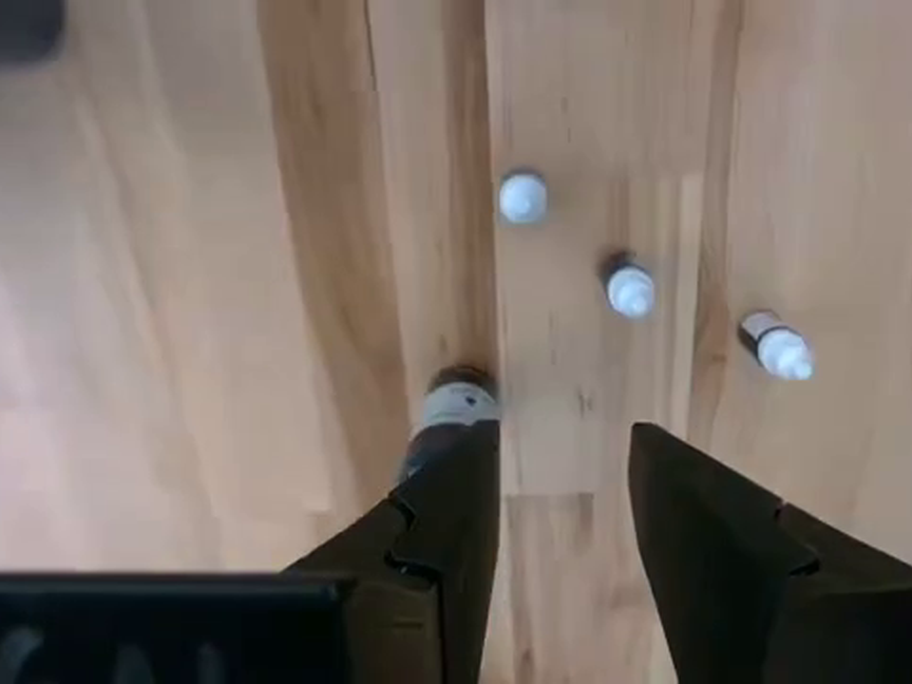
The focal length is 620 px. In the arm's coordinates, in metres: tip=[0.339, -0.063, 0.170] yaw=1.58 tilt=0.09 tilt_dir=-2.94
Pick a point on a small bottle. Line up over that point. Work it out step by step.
Small bottle: at (770, 339)
Going straight down, the gripper lands at: (551, 293)
Error right in the picture: about 0.090 m
Error up in the picture: about -0.015 m
Picture right, in the arm's axes = (cos(yaw), sin(yaw)) = (cos(1.58), sin(1.58)) = (-0.009, 1.000)
Picture up, in the arm's axes = (-sin(yaw), cos(yaw)) = (-1.000, -0.009)
Move = error right * picture right + error up * picture up = 0.090 * (-0.009, 1.000) + (-0.015) * (-1.000, -0.009) = (0.014, 0.090) m
Goal = tip + move = (0.339, -0.063) + (0.014, 0.090) = (0.353, 0.027) m
Distance to move = sqrt(0.014^2 + 0.090^2) = 0.091 m
Lined up before the move (within 0.02 m)? 0.091 >= 0.02, so no
